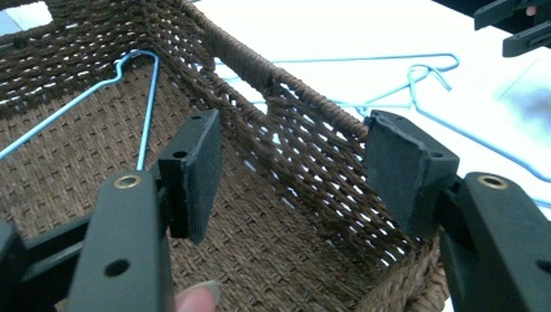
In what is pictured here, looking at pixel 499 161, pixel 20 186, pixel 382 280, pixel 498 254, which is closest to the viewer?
pixel 498 254

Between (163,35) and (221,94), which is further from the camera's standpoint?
(163,35)

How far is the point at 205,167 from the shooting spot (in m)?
0.09

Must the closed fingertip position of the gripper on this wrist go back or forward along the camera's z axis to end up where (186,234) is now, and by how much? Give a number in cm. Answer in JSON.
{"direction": "back", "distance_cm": 2.3}

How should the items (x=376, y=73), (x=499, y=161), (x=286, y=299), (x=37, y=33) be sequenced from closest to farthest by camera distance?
1. (x=286, y=299)
2. (x=37, y=33)
3. (x=499, y=161)
4. (x=376, y=73)

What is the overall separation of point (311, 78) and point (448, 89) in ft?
0.63

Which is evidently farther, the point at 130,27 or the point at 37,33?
the point at 130,27

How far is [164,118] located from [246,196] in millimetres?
131

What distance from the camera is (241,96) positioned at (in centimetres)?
25.3

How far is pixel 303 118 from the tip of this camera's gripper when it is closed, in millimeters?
92

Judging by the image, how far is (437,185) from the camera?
0.08 meters

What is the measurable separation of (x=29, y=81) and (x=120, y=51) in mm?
97

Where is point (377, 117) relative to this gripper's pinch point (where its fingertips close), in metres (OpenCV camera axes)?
(0.034, -0.010, -0.002)

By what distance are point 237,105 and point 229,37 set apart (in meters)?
0.06

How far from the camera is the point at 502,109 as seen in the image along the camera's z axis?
1.206ft

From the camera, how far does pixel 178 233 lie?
0.280 feet

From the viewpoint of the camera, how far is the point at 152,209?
0.216 feet

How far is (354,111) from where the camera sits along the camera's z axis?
1.123 feet

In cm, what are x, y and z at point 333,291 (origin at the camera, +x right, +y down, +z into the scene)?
(4.3, 10.2, 21.1)

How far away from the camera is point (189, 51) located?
277mm

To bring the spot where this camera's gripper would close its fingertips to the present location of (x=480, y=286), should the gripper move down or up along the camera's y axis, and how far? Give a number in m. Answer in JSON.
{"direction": "down", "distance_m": 0.033}

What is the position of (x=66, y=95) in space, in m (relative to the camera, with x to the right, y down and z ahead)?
(-0.230, -0.067, 0.308)

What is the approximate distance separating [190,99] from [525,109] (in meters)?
0.43

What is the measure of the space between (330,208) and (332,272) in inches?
2.05

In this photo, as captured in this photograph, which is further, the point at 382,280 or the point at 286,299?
the point at 286,299

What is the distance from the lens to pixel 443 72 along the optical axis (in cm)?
41.0

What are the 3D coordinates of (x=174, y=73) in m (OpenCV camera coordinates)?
(-0.122, -0.100, 0.341)
